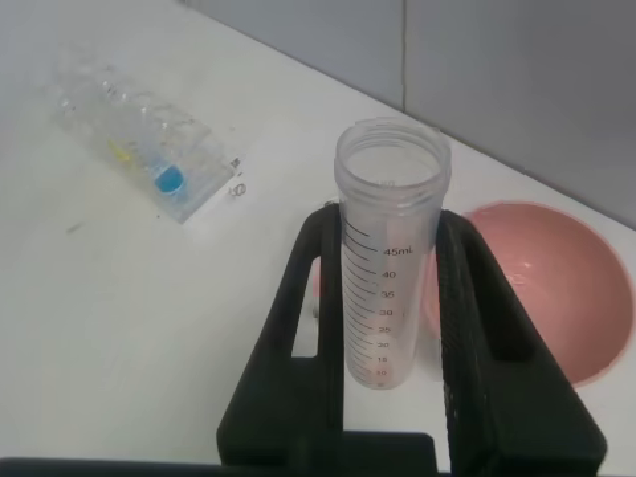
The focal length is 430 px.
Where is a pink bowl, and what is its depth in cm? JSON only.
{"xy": [562, 266], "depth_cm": 35.7}
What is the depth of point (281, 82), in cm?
55.2
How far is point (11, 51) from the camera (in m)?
0.641
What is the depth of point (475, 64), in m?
0.388
